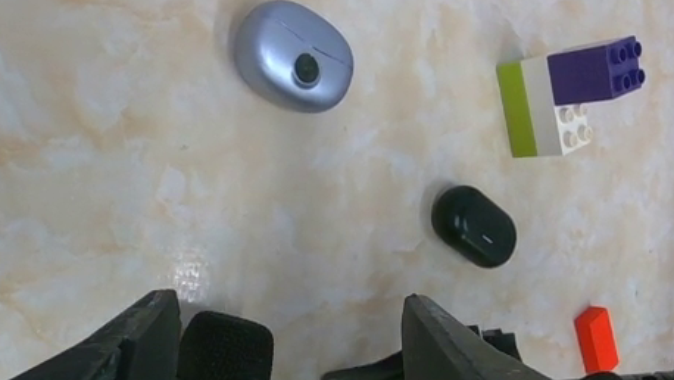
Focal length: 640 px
<question>is the grey oval pod thinner than 12 cm across
(yes/no)</question>
<answer>yes</answer>
